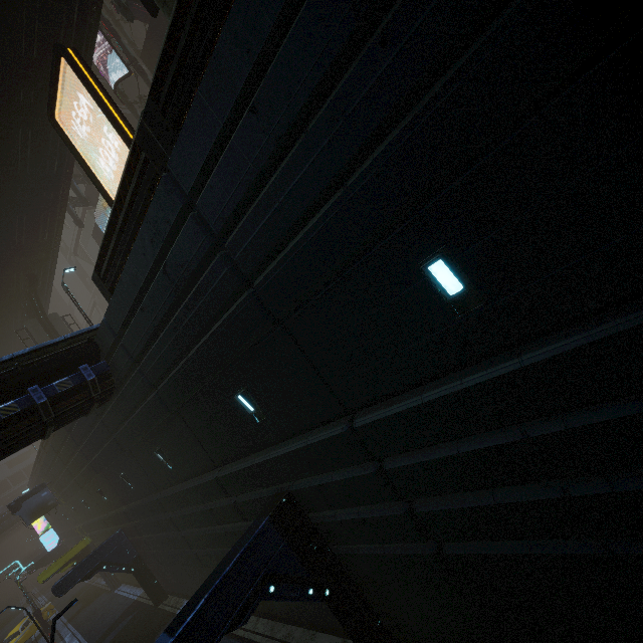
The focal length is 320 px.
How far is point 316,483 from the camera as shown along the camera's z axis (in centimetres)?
720

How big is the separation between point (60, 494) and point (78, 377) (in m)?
25.0

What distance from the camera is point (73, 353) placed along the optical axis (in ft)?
33.6

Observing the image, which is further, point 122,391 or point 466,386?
point 122,391

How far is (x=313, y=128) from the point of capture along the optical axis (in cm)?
429

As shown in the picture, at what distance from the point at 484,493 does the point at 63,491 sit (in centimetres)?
3240

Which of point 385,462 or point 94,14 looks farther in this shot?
point 94,14

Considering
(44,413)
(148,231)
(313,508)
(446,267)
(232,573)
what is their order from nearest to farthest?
1. (446,267)
2. (232,573)
3. (148,231)
4. (313,508)
5. (44,413)

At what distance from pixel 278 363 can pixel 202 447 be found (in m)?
5.34

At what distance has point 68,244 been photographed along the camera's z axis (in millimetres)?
43156

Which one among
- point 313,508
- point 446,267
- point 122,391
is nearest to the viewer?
point 446,267

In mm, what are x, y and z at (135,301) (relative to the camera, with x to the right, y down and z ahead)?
(-4959, -521, 8555)

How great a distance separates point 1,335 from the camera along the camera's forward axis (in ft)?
90.6

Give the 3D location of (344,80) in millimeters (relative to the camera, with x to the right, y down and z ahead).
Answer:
(273, -2910, 3889)

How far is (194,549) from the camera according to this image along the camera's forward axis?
13.4 metres

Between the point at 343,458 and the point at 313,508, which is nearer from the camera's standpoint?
the point at 343,458

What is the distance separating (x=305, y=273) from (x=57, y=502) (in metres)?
33.7

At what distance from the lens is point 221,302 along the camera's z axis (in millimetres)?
6629

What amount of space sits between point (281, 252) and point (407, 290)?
2189 millimetres

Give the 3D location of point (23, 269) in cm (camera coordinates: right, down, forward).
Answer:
(-2092, -363, 2258)

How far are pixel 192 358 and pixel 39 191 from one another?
18.2 metres

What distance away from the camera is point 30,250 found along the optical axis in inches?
845

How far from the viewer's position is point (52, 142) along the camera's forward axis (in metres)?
16.2
